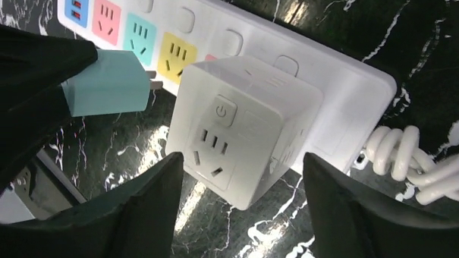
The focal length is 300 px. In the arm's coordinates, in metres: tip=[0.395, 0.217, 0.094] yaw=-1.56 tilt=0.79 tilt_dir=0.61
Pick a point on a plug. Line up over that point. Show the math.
Plug: at (243, 117)
Where the gripper would land: (242, 158)
Gap right in the image ≈ 0.005 m
Gap up in the image ≈ 0.023 m
Image right, in the arm's axes = (cos(yaw), sin(yaw)) = (cos(-1.56), sin(-1.56)) = (0.011, -1.000)
Image up, in the arm's axes = (-sin(yaw), cos(yaw)) = (1.000, 0.011)
Move = gap right · image right + gap up · image up = 0.005 · (0.011, -1.000) + 0.023 · (1.000, 0.011) = (0.023, -0.005) m
Goal = tip + move = (0.395, 0.217) + (0.023, -0.005) = (0.418, 0.212) m
Length of the move = √(0.023² + (-0.005)²) = 0.024 m
Lined up already (within 0.02 m)? 0.024 ≥ 0.02, so no
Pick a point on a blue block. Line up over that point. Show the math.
Blue block: at (114, 86)
Where the gripper would land: (242, 158)
Gap right in the image ≈ -0.077 m
Gap up in the image ≈ 0.034 m
Image right, in the arm's axes = (cos(yaw), sin(yaw)) = (cos(-1.56), sin(-1.56)) = (0.011, -1.000)
Image up, in the arm's axes = (-sin(yaw), cos(yaw)) = (1.000, 0.011)
Move = gap right · image right + gap up · image up = -0.077 · (0.011, -1.000) + 0.034 · (1.000, 0.011) = (0.033, 0.077) m
Goal = tip + move = (0.395, 0.217) + (0.033, 0.077) = (0.428, 0.294) m
Length of the move = √(0.033² + 0.077²) = 0.084 m
Lined up already (within 0.02 m)? 0.084 ≥ 0.02, so no
